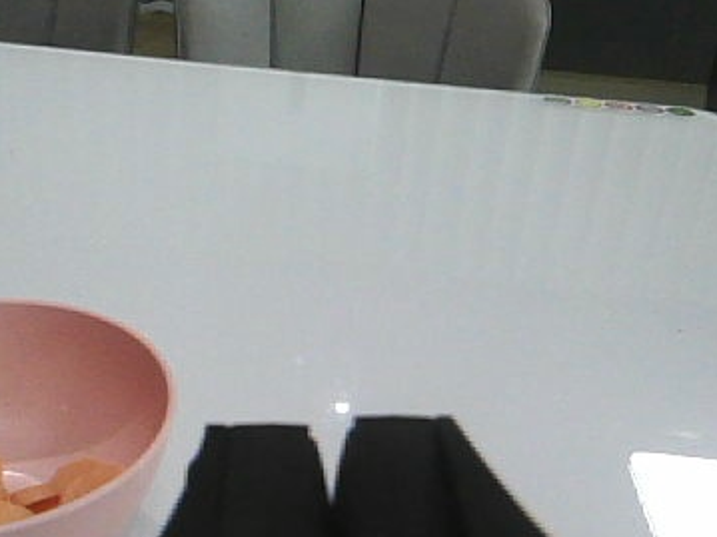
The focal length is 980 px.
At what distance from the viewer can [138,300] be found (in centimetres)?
51.7

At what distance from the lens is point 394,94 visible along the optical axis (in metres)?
0.878

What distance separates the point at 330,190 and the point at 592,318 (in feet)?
0.679

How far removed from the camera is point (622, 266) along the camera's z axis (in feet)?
2.025

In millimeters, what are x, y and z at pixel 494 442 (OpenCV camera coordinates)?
(60, 76, 442)

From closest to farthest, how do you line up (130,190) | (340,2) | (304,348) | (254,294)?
(304,348) < (254,294) < (130,190) < (340,2)

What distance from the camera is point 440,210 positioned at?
0.666 metres

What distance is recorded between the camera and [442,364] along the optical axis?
49.4cm

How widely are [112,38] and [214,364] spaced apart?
87.0 cm

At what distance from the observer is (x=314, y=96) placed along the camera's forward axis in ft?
2.811

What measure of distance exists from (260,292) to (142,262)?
0.073 meters

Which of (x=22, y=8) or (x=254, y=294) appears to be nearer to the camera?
(x=254, y=294)

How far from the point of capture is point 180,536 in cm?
9.4

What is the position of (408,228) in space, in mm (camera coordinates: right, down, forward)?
(32, -26, 634)

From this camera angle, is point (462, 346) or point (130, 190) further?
point (130, 190)

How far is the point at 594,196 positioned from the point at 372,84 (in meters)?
0.270

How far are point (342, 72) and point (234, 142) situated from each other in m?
0.618

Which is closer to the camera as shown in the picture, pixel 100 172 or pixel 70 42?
pixel 100 172

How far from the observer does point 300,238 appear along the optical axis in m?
0.603

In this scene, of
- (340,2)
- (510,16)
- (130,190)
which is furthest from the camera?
(340,2)

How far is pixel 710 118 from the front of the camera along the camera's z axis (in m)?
0.906

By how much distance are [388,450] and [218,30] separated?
117.3cm

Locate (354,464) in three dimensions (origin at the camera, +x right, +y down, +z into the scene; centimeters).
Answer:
(0.0, 2.2, 11.0)
